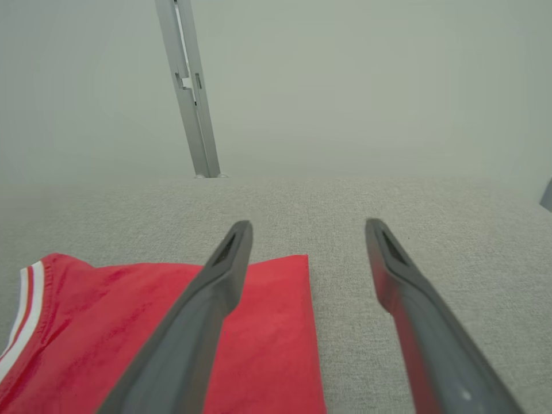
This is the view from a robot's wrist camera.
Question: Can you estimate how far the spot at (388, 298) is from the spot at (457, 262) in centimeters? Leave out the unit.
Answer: 24.2

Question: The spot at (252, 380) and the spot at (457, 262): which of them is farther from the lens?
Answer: spot at (457, 262)

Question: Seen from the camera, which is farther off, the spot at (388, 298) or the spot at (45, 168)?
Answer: spot at (45, 168)

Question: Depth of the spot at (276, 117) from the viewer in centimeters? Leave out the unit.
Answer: 71.1

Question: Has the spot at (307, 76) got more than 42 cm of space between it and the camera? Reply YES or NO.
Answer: YES

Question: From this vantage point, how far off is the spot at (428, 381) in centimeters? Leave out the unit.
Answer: 5.6

